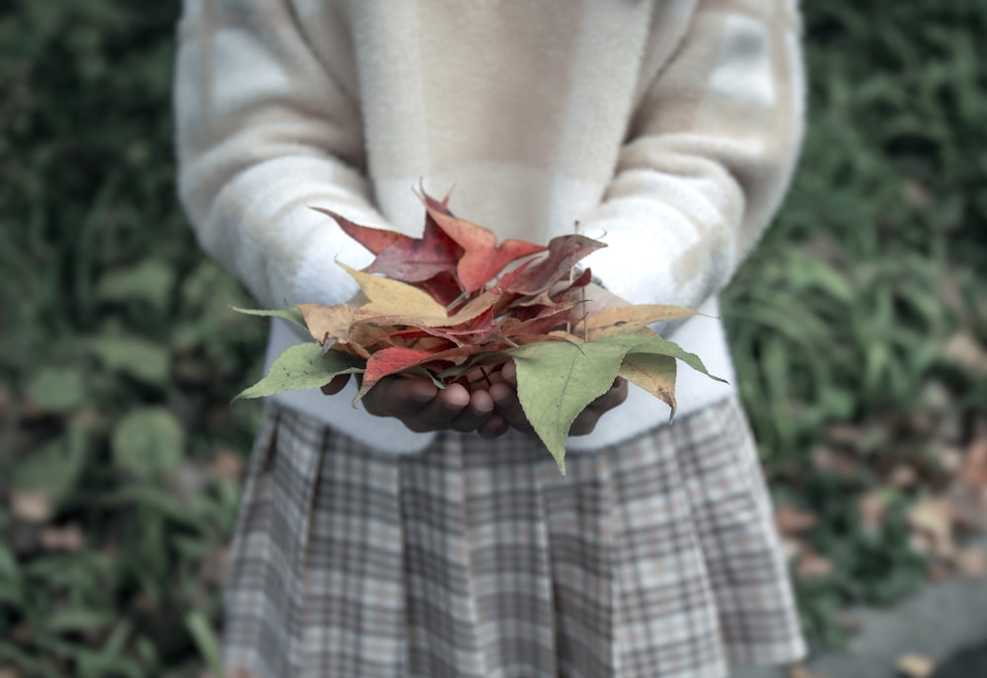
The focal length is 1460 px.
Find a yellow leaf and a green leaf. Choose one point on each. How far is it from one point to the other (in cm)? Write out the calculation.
Yellow leaf: at (630, 318), depth ≈ 84.0 cm
Green leaf: at (589, 377), depth ≈ 78.4 cm
Offset in the image plane ≈ 4.2 cm
Depth offset = 84.0 - 78.4 = 5.6 cm
Total distance = sqrt(offset in the image plane^2 + depth offset^2) = sqrt(4.2^2 + 5.6^2) = 7.0 cm
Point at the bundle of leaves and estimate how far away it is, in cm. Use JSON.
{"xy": [479, 321], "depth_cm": 82.3}
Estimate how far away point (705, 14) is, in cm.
98.9
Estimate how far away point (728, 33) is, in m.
0.985
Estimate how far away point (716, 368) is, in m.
1.051
